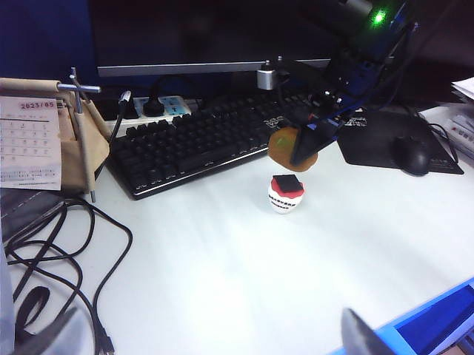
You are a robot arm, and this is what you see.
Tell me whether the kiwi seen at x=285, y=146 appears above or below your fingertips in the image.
The kiwi seen at x=285, y=146 appears above the fingertips in the image.
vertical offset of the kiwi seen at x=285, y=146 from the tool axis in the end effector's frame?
Go 9.4 cm down.
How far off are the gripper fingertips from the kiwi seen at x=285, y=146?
Estimated at 35.0 cm.
